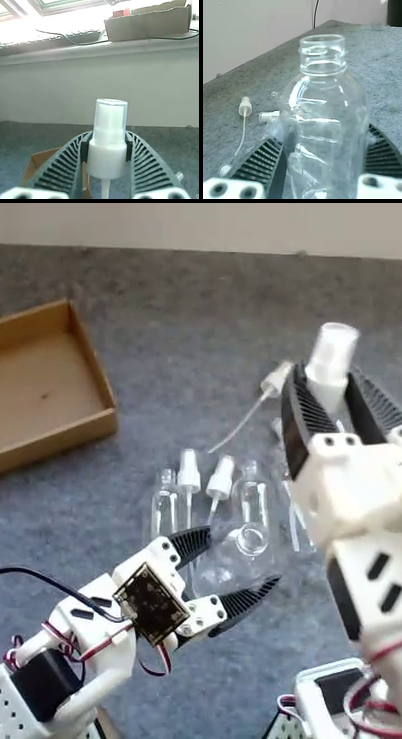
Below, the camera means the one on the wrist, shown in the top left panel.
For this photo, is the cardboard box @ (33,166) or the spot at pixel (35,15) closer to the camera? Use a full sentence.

When the cardboard box @ (33,166) and the spot at pixel (35,15) are compared by distance to the camera, the closer is the cardboard box @ (33,166).

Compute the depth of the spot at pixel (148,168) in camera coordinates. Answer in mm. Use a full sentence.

The camera's distance to the spot at pixel (148,168) comes out to 90 mm.

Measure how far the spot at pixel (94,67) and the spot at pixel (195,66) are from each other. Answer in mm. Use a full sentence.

Taking depth into account, the spot at pixel (94,67) and the spot at pixel (195,66) are 254 mm apart.

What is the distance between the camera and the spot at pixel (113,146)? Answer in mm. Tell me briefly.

The spot at pixel (113,146) sits 112 mm from the camera.

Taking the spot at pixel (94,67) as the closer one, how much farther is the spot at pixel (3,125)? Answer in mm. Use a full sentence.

The front-to-back separation from the spot at pixel (94,67) back to the spot at pixel (3,125) is 251 mm.

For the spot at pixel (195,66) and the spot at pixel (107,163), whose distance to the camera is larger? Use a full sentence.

Of the two, the spot at pixel (195,66) and the spot at pixel (107,163), the farther is the spot at pixel (195,66).

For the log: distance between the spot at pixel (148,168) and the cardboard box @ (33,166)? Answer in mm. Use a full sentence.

The vector from the spot at pixel (148,168) to the cardboard box @ (33,166) has a length of 485 mm.

